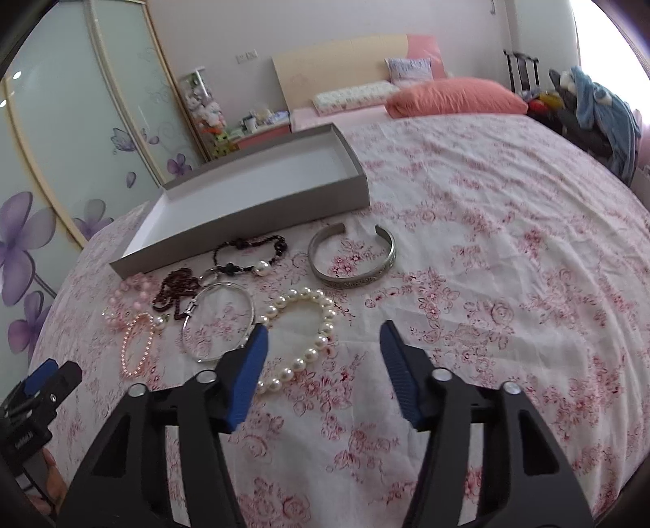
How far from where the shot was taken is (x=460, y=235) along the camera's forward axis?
17.8cm

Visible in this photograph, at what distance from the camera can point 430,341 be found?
0.13m

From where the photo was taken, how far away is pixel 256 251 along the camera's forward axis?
0.737ft

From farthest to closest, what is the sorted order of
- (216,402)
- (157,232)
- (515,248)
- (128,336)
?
(157,232), (128,336), (515,248), (216,402)

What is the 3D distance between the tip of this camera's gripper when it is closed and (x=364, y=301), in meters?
0.04

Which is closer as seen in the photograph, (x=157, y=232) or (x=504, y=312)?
(x=504, y=312)

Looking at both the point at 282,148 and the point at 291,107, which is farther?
the point at 291,107

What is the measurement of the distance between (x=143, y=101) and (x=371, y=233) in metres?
1.93

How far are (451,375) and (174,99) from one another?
8.001 ft

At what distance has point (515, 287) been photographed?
134 mm

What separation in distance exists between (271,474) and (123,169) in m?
1.57

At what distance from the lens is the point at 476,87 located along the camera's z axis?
2.767ft

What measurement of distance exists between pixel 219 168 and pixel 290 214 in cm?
24.0

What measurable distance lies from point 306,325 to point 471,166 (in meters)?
0.26

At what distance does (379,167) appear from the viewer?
28.1 cm

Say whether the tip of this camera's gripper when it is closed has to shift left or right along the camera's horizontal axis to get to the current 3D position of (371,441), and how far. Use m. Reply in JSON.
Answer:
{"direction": "right", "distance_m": 0.023}

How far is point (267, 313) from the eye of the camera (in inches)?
6.66

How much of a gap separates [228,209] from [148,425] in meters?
0.28

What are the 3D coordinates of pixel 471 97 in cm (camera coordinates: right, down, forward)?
(69.5, -78.7, 83.6)

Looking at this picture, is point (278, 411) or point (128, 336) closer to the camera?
point (278, 411)

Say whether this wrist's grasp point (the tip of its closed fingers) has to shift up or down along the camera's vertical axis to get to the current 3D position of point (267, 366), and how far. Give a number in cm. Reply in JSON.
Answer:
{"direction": "down", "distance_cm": 2.8}

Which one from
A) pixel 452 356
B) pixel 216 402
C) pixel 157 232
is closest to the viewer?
pixel 216 402

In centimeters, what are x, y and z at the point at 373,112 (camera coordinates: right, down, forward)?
(32.6, -99.5, 141.1)

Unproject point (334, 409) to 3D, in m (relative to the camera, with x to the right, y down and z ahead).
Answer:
(0.005, 0.078, 0.119)

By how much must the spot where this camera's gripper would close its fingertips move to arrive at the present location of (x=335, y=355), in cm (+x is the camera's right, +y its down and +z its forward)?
(0.6, 1.7, 1.1)

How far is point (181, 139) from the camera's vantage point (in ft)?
5.37

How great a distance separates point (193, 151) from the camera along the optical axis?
72.41 inches
